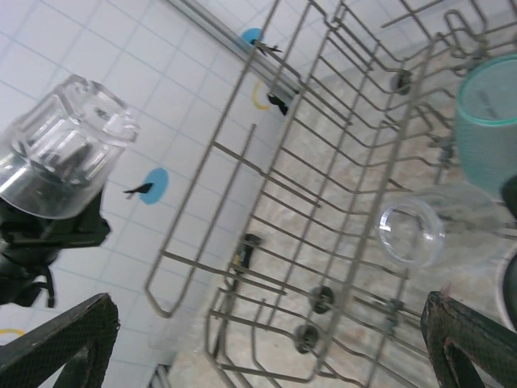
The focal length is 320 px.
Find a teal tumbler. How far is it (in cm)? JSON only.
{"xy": [485, 127], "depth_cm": 20.1}
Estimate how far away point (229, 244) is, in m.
0.730
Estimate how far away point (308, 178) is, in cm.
58.0
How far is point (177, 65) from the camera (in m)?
0.688
